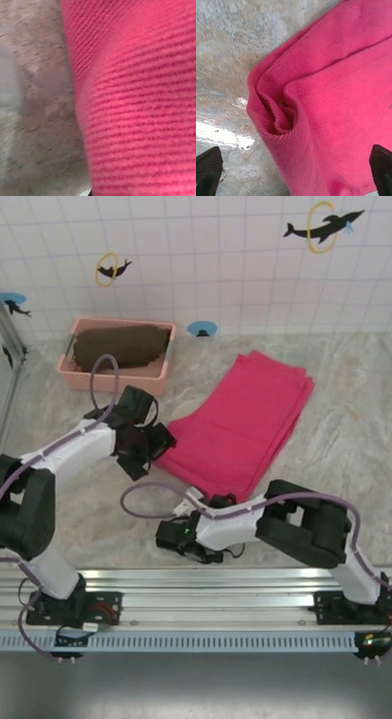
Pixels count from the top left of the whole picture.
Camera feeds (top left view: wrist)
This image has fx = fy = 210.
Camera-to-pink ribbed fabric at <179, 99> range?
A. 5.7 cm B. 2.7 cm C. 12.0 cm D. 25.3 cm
A
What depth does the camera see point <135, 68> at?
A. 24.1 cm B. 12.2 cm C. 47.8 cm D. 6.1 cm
D
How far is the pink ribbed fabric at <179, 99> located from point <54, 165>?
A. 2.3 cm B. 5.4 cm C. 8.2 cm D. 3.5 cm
B
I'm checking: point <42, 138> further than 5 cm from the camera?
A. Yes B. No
A
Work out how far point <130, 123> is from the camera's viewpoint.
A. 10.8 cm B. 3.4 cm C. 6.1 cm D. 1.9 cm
C
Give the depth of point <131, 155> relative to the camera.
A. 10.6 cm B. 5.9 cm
B
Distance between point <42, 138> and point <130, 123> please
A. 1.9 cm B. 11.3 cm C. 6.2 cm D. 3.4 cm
D
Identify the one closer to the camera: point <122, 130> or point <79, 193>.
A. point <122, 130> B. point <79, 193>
A
